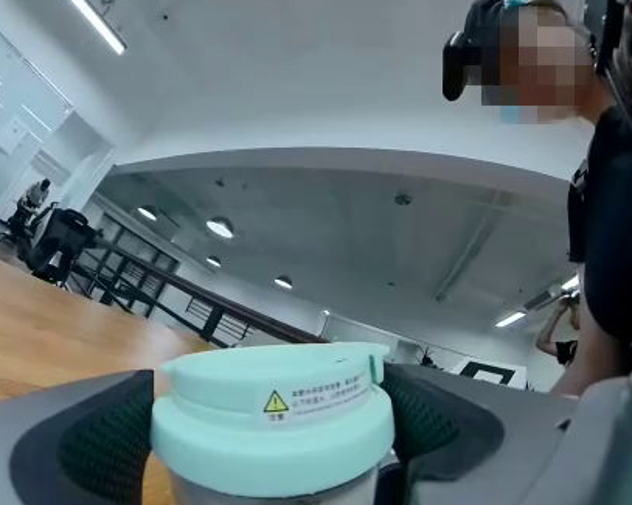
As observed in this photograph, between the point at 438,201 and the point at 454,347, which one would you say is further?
the point at 454,347

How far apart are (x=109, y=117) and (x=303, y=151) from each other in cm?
344.2

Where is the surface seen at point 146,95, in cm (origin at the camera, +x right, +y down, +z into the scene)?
(-272.0, -269.3, 284.0)

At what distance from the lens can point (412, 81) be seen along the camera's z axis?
5.650 feet

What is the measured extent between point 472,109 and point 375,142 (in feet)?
2.628

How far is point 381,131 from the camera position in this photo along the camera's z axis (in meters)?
1.530

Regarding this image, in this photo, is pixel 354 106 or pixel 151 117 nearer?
pixel 354 106

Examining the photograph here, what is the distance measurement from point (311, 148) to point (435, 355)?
594.4cm

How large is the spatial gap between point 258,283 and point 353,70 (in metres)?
5.426

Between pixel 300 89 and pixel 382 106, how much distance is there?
935 mm

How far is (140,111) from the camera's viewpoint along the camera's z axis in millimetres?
2873

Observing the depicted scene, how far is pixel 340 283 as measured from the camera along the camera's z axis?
6.259 m

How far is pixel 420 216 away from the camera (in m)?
3.486

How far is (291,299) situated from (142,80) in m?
5.863

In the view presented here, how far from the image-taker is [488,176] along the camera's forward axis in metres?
1.286

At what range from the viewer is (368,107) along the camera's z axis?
5.545 ft

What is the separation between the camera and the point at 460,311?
5535 mm

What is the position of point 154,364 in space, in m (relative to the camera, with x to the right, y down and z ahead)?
(-0.371, 0.269, 0.436)

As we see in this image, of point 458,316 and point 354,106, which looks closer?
point 354,106

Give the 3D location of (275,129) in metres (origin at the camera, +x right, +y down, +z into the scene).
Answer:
(-0.320, -1.059, 1.852)

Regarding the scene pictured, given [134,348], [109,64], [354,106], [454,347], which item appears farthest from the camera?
[454,347]

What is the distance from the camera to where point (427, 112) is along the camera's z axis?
151.2 cm

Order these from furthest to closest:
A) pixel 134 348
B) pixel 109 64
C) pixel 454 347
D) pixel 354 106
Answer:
pixel 454 347
pixel 109 64
pixel 354 106
pixel 134 348
